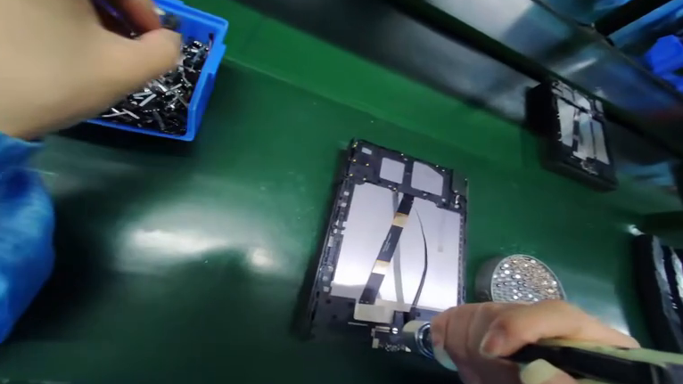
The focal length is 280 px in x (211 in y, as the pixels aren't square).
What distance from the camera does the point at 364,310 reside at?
0.727ft

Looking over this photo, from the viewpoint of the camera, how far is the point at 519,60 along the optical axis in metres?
0.578

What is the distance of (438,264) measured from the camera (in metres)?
0.278

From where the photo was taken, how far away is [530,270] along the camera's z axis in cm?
34.4

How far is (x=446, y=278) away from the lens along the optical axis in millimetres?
275

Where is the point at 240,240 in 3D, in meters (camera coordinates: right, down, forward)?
(-0.086, 0.055, 0.228)

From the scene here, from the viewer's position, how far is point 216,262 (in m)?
0.215

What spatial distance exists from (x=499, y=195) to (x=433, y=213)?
157 mm

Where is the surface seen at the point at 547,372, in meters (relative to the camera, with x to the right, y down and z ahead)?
(0.069, 0.082, 0.097)

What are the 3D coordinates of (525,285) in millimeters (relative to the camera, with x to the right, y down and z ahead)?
(210, 144, 336)

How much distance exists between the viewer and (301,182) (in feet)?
0.904

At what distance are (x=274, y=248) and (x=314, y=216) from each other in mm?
54

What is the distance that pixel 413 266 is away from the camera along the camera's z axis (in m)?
0.274

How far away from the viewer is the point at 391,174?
0.965 ft
